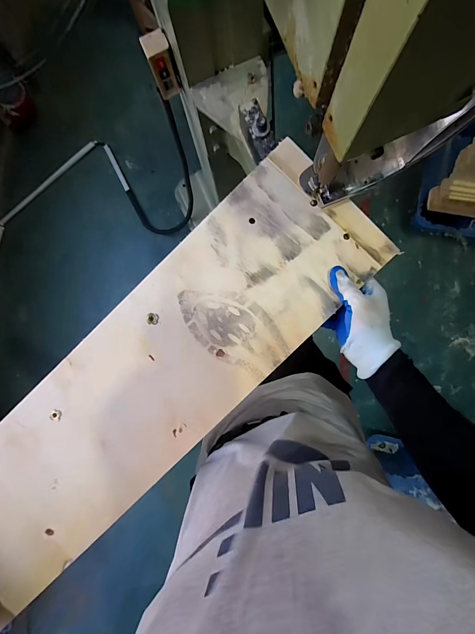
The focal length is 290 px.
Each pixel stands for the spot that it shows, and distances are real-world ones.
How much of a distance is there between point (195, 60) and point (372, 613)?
75.5cm

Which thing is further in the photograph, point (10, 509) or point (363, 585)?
point (10, 509)

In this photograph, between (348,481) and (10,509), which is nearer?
(348,481)

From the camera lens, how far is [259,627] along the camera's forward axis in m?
0.162

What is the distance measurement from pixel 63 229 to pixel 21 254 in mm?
228

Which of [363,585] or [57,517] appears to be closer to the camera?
[363,585]

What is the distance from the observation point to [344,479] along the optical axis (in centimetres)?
25.4

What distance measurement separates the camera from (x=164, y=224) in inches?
57.27

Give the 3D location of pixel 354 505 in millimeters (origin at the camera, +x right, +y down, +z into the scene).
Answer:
(90, 144, 220)

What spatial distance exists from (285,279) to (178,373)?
0.203 meters

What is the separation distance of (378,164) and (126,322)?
38.6 centimetres

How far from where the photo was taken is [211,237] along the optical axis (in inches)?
15.85

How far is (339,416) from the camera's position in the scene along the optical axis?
520 millimetres

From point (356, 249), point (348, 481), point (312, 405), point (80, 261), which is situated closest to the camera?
point (348, 481)

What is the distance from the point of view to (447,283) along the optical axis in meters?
1.355

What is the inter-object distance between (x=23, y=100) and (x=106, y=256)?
753 mm

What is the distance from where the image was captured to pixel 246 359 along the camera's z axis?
406mm

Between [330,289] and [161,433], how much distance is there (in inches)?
12.49

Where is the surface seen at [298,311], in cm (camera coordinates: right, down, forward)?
(8.6, -0.7, 40.2)

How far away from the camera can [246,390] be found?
40.8 cm

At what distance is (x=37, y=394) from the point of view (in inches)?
16.28

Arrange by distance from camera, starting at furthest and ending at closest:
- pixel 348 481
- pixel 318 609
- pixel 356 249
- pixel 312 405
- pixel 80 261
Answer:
pixel 80 261
pixel 312 405
pixel 356 249
pixel 348 481
pixel 318 609

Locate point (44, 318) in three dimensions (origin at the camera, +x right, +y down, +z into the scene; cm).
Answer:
(-89.7, 0.8, 133.3)
